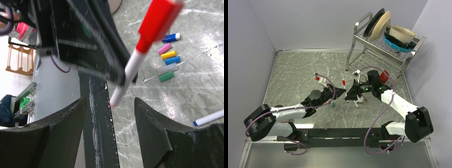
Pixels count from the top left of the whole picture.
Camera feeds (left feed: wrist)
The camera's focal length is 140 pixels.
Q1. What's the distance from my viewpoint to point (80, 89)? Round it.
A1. 49 centimeters

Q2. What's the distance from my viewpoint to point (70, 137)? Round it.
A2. 10 centimeters

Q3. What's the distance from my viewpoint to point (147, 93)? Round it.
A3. 32 centimeters

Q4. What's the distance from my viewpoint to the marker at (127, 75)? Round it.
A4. 11 centimeters

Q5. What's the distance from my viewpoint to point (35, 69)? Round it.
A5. 87 centimeters

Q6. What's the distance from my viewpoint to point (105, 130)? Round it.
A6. 37 centimeters

